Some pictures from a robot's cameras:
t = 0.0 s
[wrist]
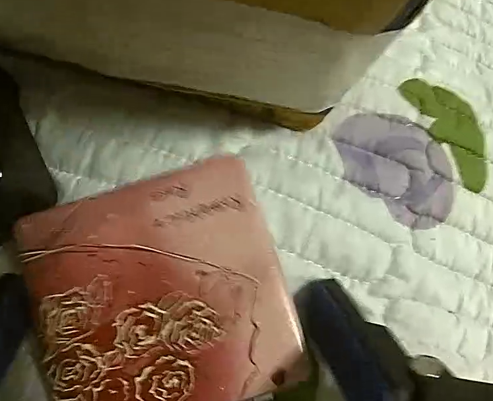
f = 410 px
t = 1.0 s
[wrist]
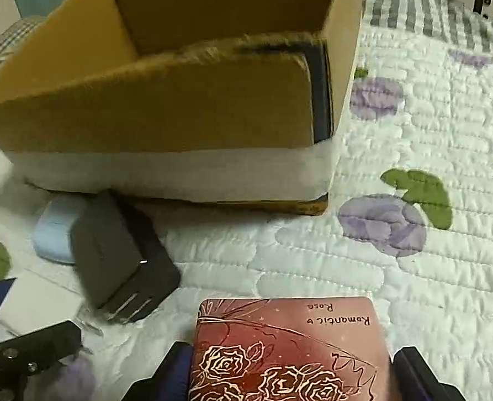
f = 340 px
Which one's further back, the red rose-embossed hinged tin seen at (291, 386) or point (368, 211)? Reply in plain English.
Seen from the camera, of the red rose-embossed hinged tin seen at (291, 386) and point (368, 211) the further one is point (368, 211).
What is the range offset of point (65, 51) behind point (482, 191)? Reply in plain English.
The additional distance from the camera to point (65, 51), beyond point (482, 191), is 66 millimeters.
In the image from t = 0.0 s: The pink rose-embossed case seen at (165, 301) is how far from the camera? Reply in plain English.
The depth of the pink rose-embossed case seen at (165, 301) is 100 millimeters.
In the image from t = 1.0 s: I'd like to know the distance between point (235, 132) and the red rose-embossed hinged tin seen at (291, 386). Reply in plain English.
A string stretched from point (235, 132) to the red rose-embossed hinged tin seen at (291, 386) would measure 92 millimeters.
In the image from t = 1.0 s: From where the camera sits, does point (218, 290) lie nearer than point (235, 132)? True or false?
false
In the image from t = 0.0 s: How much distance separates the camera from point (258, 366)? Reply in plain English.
Relative to the camera, point (258, 366) sits at a depth of 98 millimeters.
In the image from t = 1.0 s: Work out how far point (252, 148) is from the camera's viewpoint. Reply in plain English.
The z-distance from the camera to point (252, 148) is 137 millimeters.
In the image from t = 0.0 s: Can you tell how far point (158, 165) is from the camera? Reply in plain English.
The camera sees point (158, 165) at a depth of 117 millimeters.
